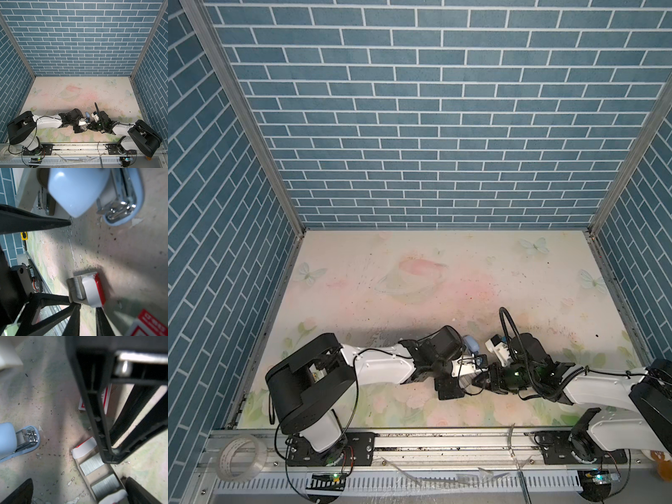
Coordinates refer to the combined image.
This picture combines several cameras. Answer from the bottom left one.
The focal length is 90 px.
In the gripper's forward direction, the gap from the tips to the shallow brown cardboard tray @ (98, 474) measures 0.7 cm.
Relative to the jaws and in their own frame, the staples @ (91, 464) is 1.5 cm right, 1.0 cm up and 1.2 cm forward.
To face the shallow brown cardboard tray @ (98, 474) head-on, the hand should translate 2.2 cm right and 0.1 cm up.
